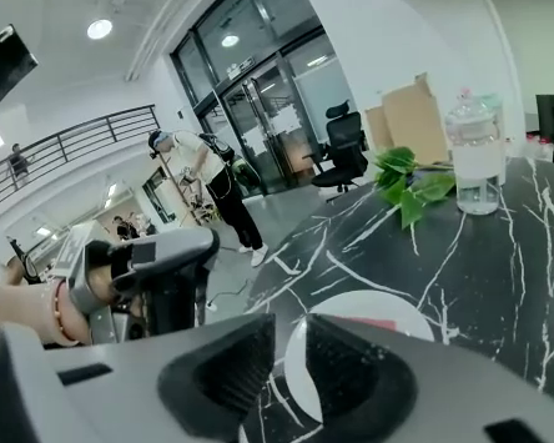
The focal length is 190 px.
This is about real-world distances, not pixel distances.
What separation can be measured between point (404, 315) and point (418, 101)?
2.916 m

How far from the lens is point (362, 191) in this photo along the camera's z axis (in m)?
0.537

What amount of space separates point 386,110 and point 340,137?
947 millimetres

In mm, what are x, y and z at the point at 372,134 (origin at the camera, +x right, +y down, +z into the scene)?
(1398, -1300, 2451)

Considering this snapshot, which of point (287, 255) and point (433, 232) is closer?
point (433, 232)

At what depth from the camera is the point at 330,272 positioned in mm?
296

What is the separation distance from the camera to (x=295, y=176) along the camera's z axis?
3.796m

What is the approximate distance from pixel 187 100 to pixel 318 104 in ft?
10.120

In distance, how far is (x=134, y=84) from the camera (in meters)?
3.778

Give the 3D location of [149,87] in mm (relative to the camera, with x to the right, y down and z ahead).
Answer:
(-3426, -3515, 3886)

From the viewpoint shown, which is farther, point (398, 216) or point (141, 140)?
point (141, 140)

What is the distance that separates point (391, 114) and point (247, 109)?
268.4 cm

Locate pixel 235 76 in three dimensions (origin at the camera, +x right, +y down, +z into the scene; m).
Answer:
(-0.857, -2.860, 3.180)

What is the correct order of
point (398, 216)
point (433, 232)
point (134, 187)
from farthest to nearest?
point (134, 187) → point (398, 216) → point (433, 232)

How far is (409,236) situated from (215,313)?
1.709 m

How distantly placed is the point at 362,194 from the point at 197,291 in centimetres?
49.4

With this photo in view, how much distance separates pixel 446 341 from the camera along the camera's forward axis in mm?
122

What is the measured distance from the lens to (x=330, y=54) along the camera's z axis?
2.372 m

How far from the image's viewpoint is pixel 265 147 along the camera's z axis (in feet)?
12.244

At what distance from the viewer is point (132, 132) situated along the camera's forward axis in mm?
3821

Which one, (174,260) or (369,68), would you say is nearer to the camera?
(174,260)

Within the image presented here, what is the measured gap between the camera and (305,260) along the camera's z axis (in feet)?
1.183

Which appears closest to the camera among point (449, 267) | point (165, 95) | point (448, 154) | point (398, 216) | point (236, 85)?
point (449, 267)
